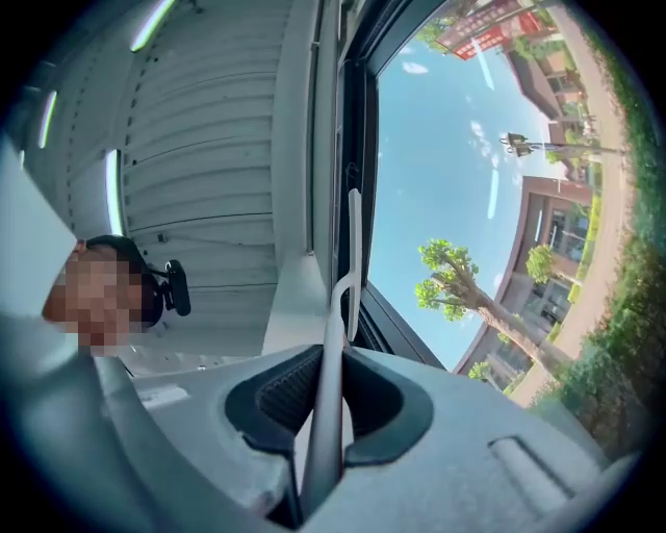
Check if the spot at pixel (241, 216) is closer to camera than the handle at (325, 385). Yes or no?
no
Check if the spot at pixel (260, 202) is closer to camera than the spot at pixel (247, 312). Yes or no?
yes
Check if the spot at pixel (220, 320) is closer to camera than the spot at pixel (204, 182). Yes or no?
no
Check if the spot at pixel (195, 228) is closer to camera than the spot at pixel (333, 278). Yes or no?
no
